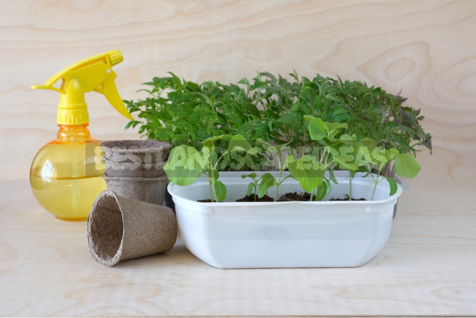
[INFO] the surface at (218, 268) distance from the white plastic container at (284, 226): 8.6 centimetres.
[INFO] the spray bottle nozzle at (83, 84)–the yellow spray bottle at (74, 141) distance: 7.4 centimetres.
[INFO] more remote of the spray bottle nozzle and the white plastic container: The spray bottle nozzle.
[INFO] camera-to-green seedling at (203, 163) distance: 75.4 centimetres.
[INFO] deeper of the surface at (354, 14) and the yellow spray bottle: The surface at (354, 14).
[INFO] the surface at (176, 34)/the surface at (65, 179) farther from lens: The surface at (176, 34).
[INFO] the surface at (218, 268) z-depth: 79.9 centimetres.
